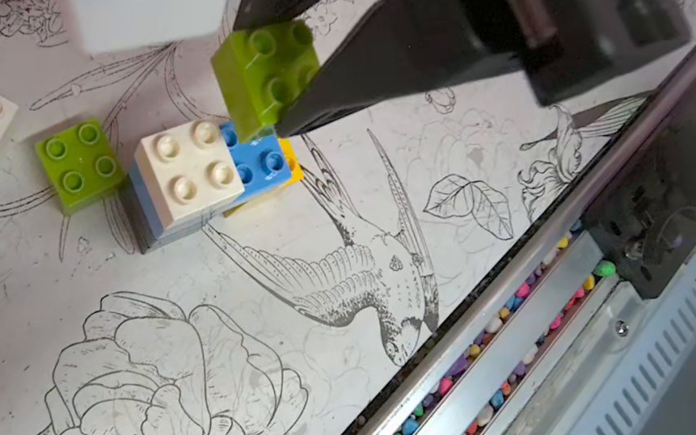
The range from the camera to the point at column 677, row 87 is 48.2 cm.
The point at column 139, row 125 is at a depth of 26.9 cm.
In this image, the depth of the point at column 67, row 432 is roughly 22.5 cm.
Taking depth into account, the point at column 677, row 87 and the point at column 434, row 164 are 24.1 cm apart.
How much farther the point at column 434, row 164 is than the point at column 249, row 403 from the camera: 8.8 cm.
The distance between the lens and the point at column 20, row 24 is 25.0 cm.
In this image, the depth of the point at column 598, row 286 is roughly 39.9 cm.
